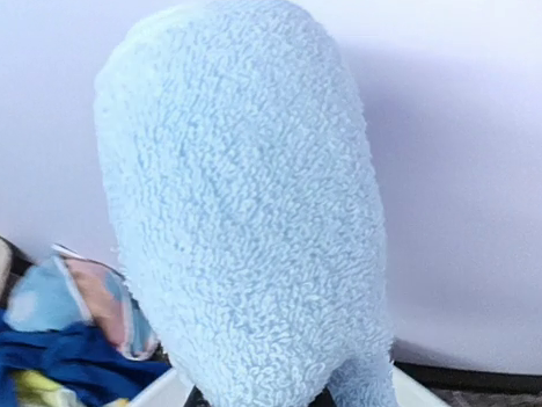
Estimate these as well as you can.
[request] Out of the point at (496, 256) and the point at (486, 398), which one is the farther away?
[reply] The point at (486, 398)
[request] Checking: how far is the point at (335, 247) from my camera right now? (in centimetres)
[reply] Around 7.9 centimetres
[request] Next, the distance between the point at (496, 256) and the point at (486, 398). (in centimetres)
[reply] Around 20.7 centimetres
